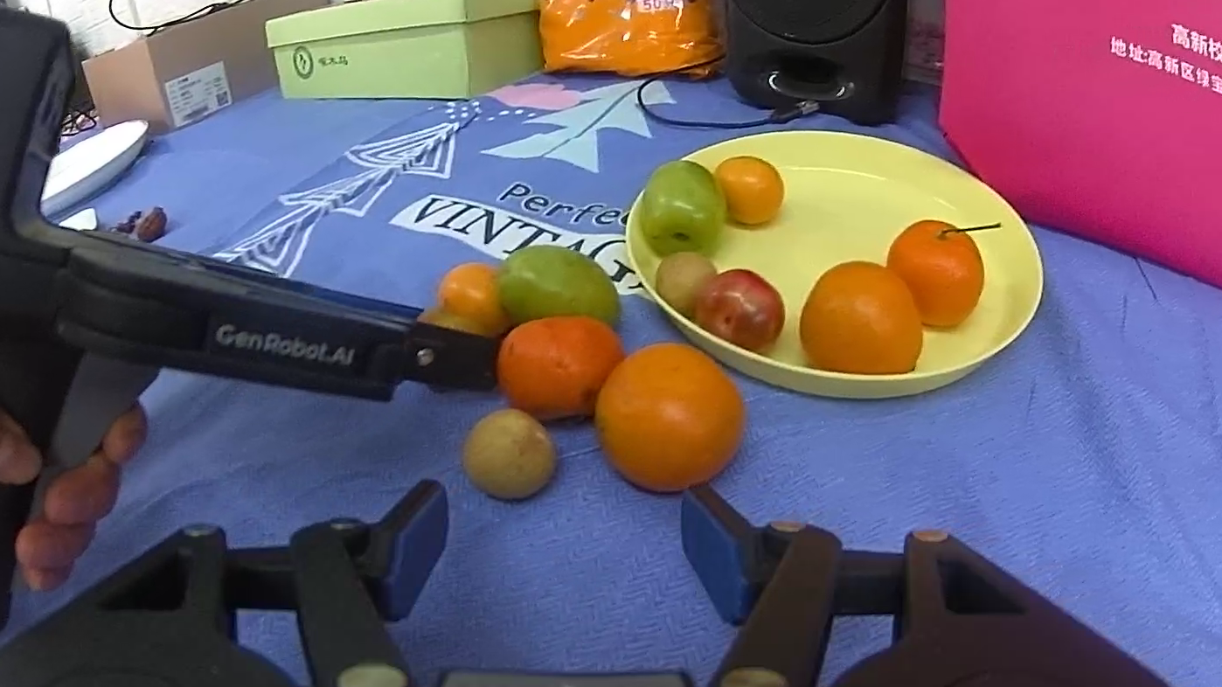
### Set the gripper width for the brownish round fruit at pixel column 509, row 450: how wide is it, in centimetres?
2.7 centimetres.

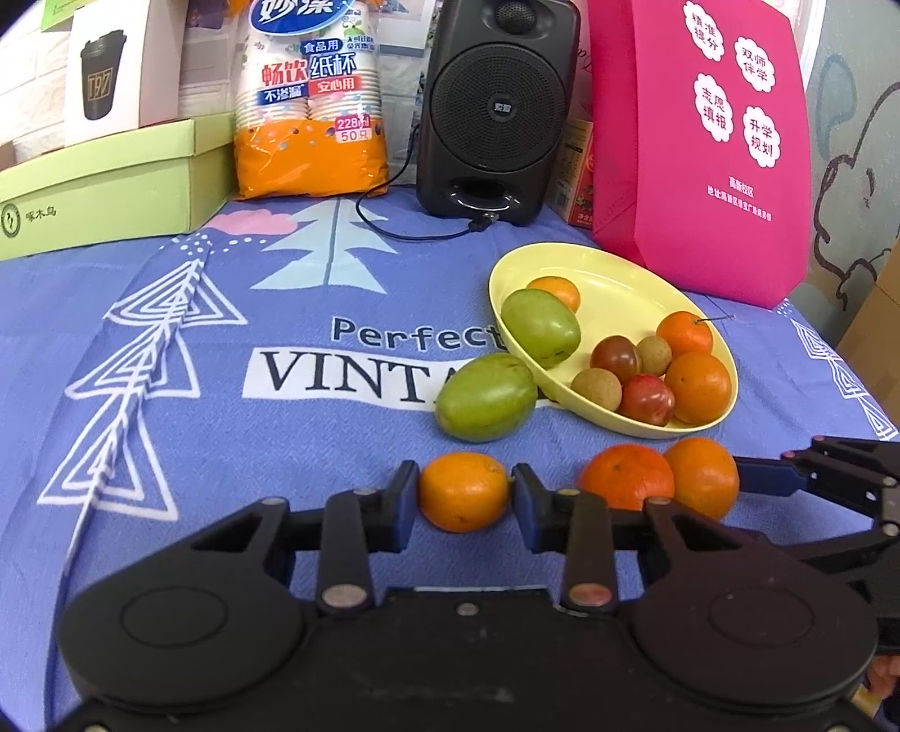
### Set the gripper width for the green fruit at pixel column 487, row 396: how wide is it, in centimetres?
4.7 centimetres.

